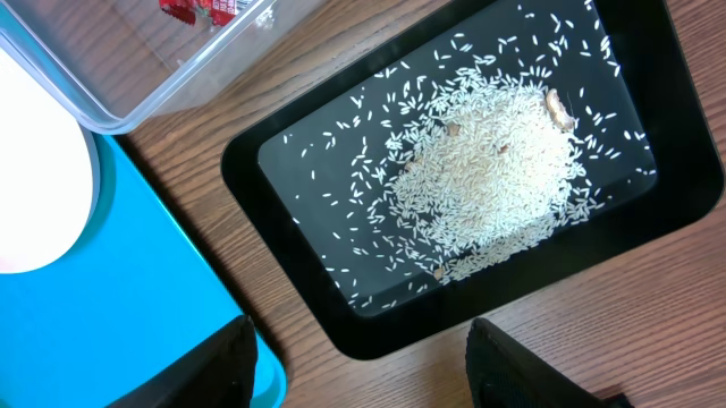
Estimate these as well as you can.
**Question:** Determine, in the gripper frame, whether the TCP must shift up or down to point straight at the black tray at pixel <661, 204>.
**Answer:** Down

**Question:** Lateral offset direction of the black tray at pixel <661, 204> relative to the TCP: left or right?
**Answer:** Right

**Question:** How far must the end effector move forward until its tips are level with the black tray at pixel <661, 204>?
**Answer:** 16.2 cm

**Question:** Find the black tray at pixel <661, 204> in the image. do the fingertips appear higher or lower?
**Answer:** Lower

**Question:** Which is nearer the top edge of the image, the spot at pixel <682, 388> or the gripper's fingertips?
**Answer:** The gripper's fingertips

